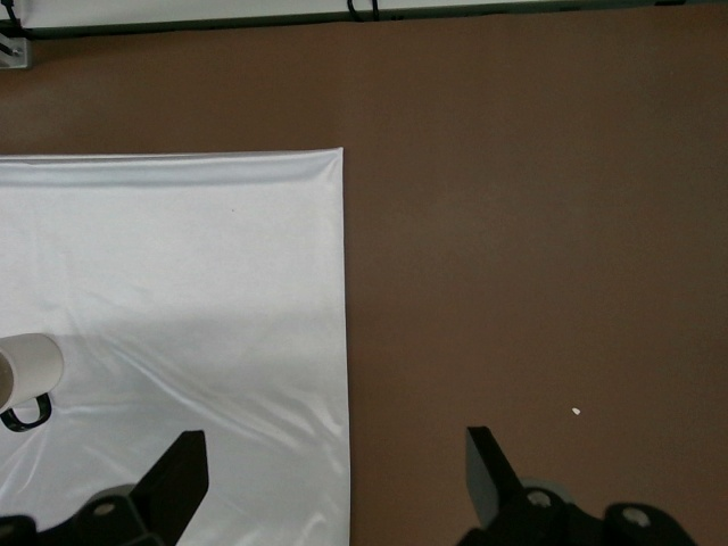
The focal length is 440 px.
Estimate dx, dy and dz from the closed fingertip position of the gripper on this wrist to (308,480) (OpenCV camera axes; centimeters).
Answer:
(-6.4, 20.7, 40.5)

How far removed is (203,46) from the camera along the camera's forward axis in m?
0.569

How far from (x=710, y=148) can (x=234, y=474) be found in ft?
2.399

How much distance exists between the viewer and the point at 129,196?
0.574 m

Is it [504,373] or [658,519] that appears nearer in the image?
[658,519]

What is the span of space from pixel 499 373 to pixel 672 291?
0.239 meters

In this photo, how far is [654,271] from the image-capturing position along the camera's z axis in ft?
1.799

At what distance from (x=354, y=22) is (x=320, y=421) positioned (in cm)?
51.4

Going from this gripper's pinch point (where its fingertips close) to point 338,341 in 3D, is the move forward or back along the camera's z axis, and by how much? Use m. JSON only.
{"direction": "forward", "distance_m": 0.402}

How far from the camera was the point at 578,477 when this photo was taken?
56.1 cm

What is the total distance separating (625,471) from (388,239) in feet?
1.393

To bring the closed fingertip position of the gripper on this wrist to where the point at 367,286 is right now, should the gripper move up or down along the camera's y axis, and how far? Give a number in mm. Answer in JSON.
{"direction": "up", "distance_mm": 45}

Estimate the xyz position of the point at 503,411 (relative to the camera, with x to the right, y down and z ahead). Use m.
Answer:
(0.175, 0.175, 0.564)

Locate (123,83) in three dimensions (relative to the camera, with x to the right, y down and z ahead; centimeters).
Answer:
(-32.1, -25.2, 57.5)

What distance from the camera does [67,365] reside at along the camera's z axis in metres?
0.595

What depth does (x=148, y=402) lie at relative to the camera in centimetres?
58.6

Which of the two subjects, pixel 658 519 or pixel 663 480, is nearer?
pixel 658 519

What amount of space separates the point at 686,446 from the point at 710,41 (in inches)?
19.84

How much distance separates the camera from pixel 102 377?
59.0 centimetres

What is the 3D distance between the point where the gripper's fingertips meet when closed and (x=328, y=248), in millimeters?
415

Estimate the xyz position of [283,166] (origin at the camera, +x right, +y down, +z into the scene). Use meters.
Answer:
(-0.106, -0.138, 0.563)

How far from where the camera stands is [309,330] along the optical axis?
1.873 ft

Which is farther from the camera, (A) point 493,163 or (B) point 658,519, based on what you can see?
(A) point 493,163

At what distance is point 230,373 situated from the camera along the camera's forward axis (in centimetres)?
58.1

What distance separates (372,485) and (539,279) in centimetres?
34.7
